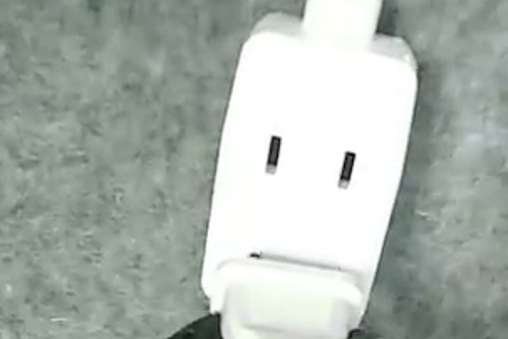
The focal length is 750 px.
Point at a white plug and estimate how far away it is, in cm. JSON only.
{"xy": [319, 119], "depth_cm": 12.2}
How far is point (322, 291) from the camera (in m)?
0.123
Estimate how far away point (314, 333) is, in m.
0.122
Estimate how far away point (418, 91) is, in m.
0.135
